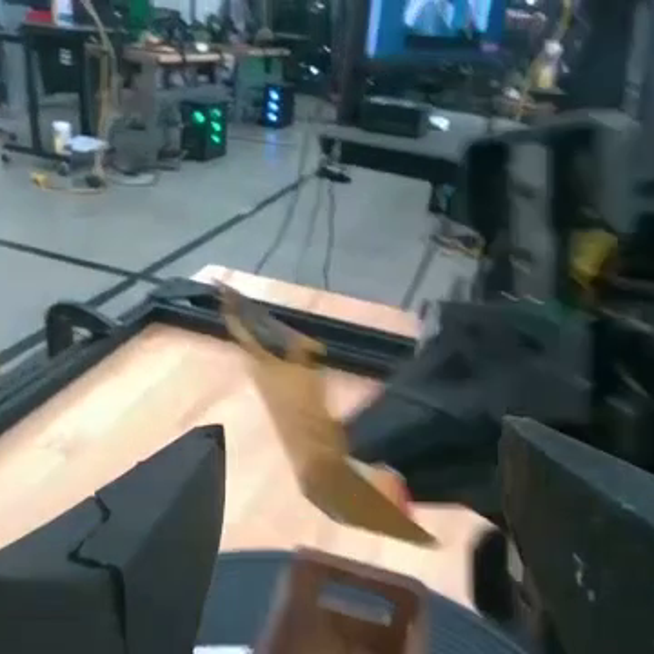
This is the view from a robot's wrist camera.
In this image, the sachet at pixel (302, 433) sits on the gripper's left.
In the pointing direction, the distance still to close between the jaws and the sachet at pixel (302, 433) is 14mm.
